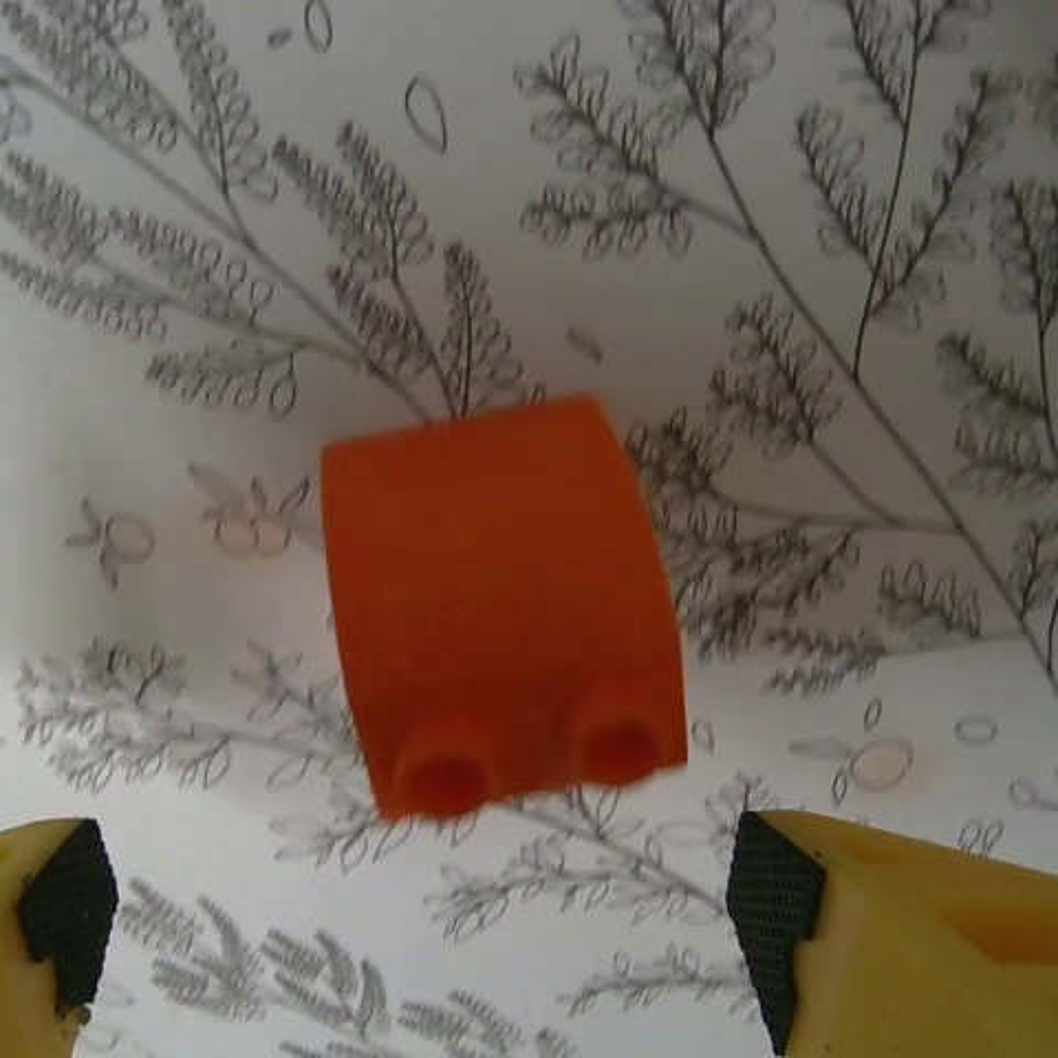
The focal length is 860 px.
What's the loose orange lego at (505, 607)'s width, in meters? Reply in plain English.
Side to side, the width of the loose orange lego at (505, 607) is about 0.031 m.
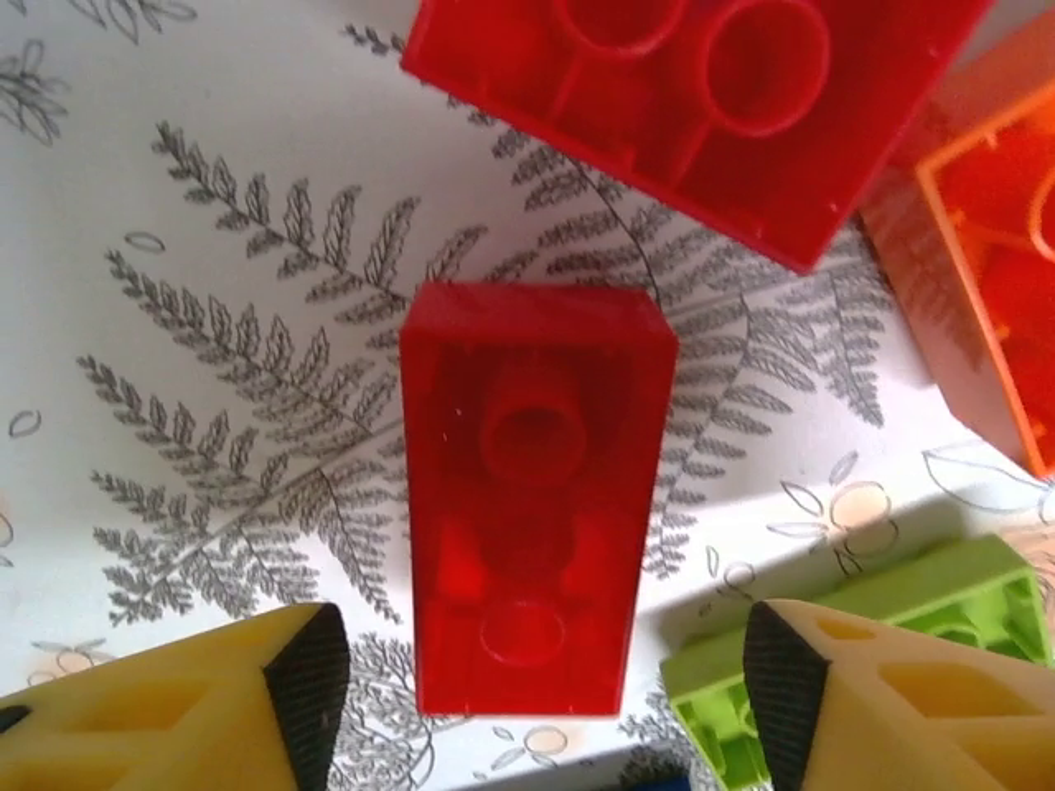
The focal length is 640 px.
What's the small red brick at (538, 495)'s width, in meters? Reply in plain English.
Side to side, the width of the small red brick at (538, 495) is about 0.031 m.
